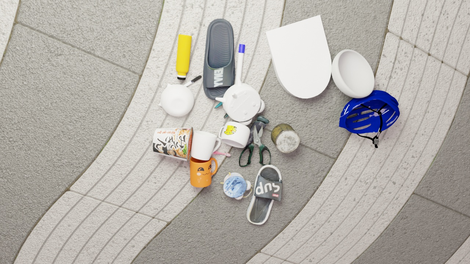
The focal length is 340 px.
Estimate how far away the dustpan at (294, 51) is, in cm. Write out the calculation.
Edge pixels: (291, 23), (311, 98)
Physical size parallel to the image plane ≈ 26.9 cm
Apparent size = √((311 − 291)² + (98 − 23)²) = 78 px
Depth = focal length × physical size / apparent size = 340 × 26.9 / 78 = 117.3 cm
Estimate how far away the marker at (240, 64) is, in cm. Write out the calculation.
Edge pixels: (241, 43), (237, 84)
Physical size parallel to the image plane ≈ 13.9 cm
Apparent size = √((241 − 237)² + (84 − 43)²) = 41 px
Depth = focal length × physical size / apparent size = 340 × 13.9 / 41 = 115.3 cm
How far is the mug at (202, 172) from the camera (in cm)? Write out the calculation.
Edge pixels: (203, 160), (203, 187)
Physical size parallel to the image plane ≈ 9.9 cm
Apparent size = 187 − 160 = 27 px
Depth = focal length × physical size / apparent size = 340 × 9.9 / 27 = 124.7 cm
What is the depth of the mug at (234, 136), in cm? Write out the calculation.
Edge pixels: (221, 129), (248, 139)
Physical size parallel to the image plane ≈ 10.3 cm
Apparent size = √((248 − 221)² + (139 − 129)²) = 29 px
Depth = focal length × physical size / apparent size = 340 × 10.3 / 29 = 120.8 cm
